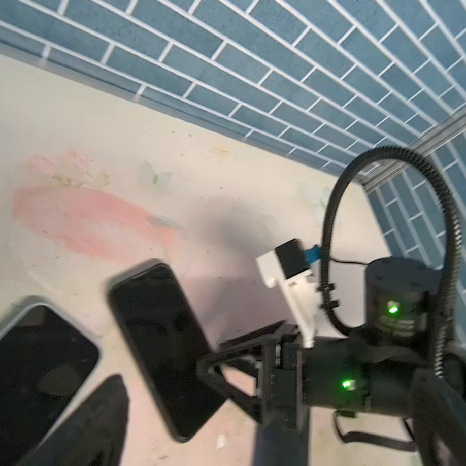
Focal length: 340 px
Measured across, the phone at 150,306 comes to 7.1 cm.
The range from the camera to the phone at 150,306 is 34.4 cm.
